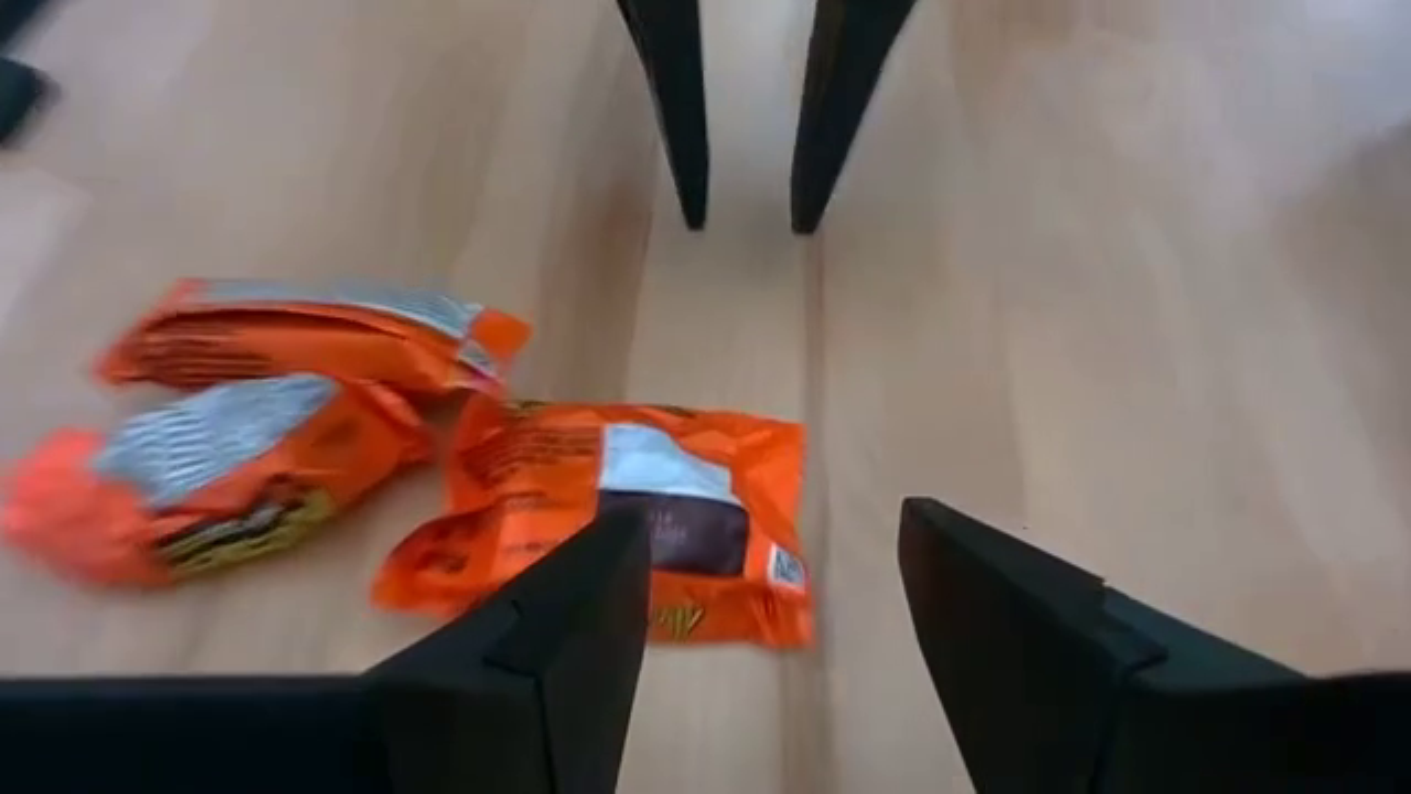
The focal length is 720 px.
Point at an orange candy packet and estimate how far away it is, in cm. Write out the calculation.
Pixel: (144, 506)
Endpoints: (190, 398), (235, 560)
Apparent size = sqrt((235 - 190)**2 + (560 - 398)**2) = 168 px
Actual size ~ 3.2 cm
Distance = focal length * actual size / apparent size = 720 * 3.2 / 168 = 13.7 cm
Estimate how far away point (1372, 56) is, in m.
0.28
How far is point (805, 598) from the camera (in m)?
0.14
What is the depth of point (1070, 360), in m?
0.19
